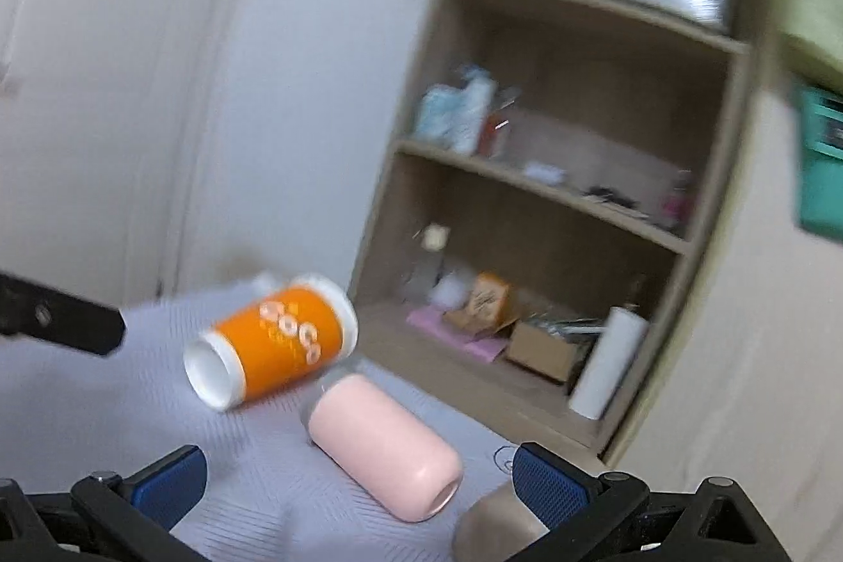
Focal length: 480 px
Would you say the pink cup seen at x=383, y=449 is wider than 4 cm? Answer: Yes
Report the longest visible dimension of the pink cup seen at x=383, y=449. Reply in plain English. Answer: close to 11.2 cm
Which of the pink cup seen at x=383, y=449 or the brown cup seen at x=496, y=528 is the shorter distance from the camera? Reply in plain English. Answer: That would be the brown cup.
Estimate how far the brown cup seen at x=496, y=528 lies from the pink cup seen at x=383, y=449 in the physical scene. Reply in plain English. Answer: About 8.8 cm, straight-line.
